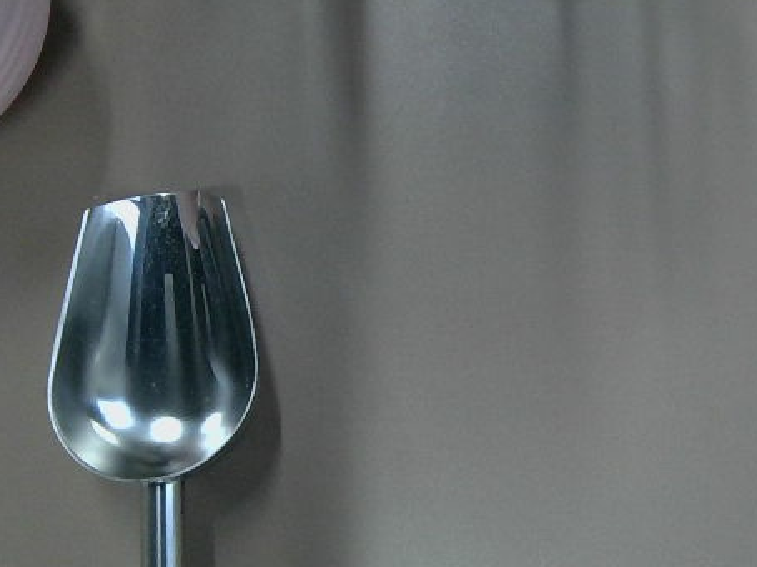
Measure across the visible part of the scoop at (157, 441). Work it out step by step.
Actual span ≈ 7.5 cm
Opposite edges: (52, 421), (215, 453)
Apparent span = √((215 − 52)² + (453 − 421)²) = 166 px
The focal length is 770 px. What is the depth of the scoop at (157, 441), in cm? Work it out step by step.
Distance = focal length × actual span ÷ apparent span = 770 × 7.5 ÷ 166 = 34.8 cm
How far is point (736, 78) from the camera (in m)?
0.397
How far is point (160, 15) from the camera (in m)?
0.401
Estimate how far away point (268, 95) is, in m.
0.399
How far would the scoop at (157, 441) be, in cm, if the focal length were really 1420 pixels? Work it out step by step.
Distance = focal length × actual span ÷ apparent span = 1420 × 7.5 ÷ 166 = 64.2 cm
